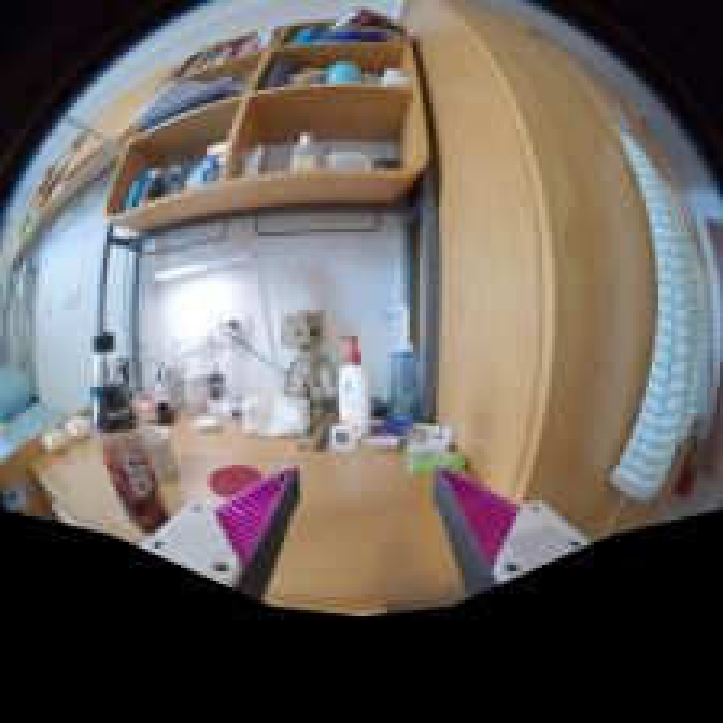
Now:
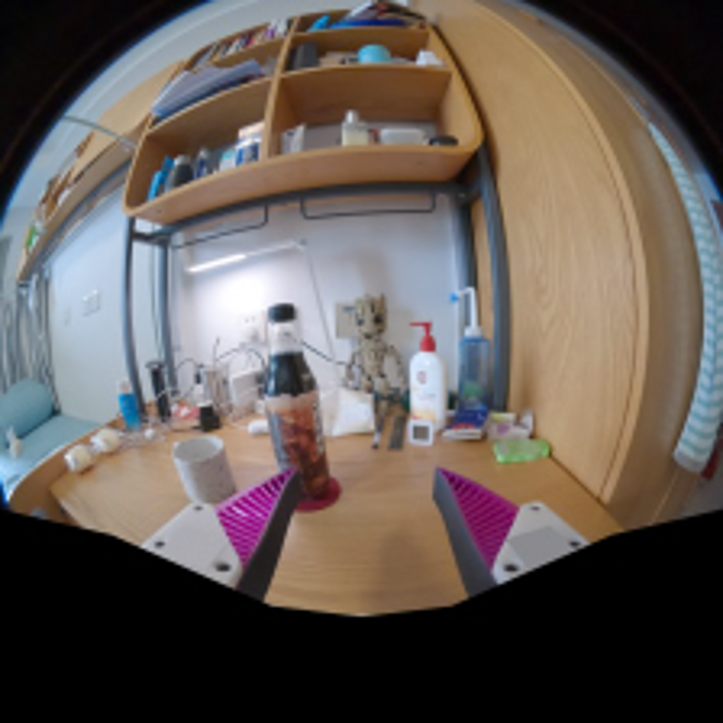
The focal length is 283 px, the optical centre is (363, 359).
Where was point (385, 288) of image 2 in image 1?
[327, 302]
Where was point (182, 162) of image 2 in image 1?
[157, 175]
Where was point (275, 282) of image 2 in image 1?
[230, 292]
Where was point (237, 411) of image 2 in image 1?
[190, 408]
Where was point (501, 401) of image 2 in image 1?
[430, 414]
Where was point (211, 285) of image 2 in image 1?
[175, 291]
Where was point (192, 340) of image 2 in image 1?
[156, 341]
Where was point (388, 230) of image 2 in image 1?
[337, 247]
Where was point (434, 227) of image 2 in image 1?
[380, 245]
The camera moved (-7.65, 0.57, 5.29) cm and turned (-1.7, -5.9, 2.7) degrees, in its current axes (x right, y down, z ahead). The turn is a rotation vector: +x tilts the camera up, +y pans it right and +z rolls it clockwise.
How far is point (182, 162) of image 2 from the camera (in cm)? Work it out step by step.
In image 1: (157, 175)
Lens distortion: too large to triangulate
Estimated depth: about 43.5 cm
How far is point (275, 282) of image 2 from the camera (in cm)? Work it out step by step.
In image 1: (230, 292)
Lens distortion: too large to triangulate
Estimated depth: about 70.5 cm
